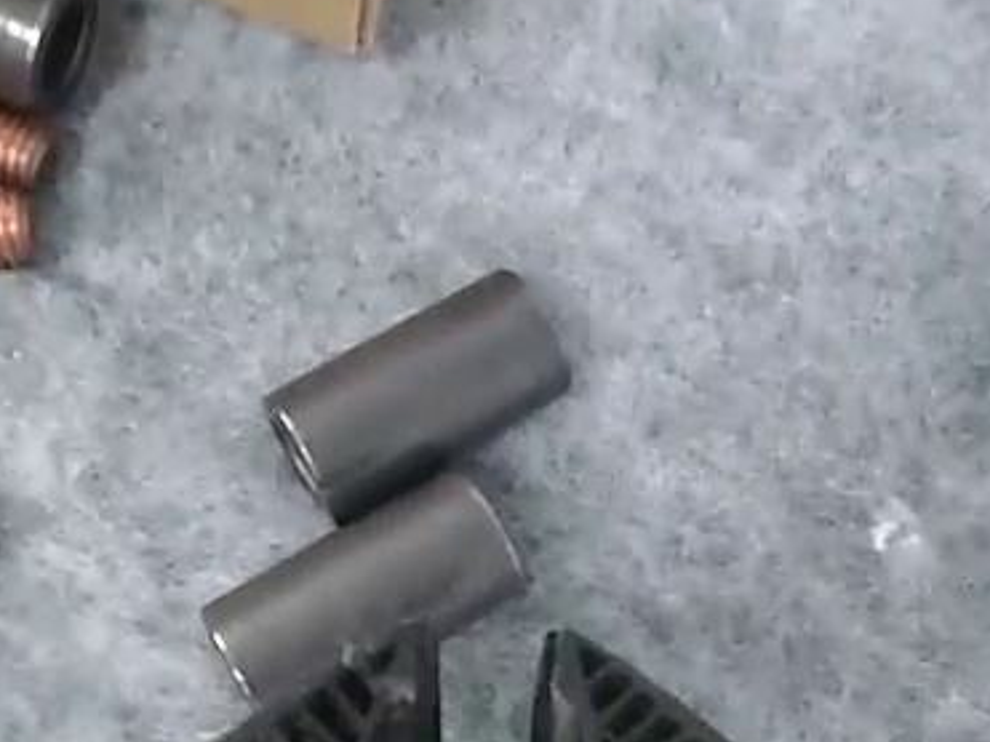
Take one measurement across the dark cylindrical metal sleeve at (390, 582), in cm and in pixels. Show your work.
True size ≈ 3.5 cm
Edge pixels: (227, 666), (501, 526)
Apparent size = √((501 − 227)² + (666 − 526)²) = 308 px
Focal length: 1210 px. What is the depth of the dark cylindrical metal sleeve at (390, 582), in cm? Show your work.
Depth = focal length × true size / apparent size = 1210 × 3.5 / 308 = 13.8 cm
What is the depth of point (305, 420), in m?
0.14
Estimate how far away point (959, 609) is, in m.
0.17
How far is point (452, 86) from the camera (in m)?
0.17
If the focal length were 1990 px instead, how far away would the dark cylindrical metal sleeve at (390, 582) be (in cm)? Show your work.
Depth = focal length × true size / apparent size = 1990 × 3.5 / 308 = 22.6 cm
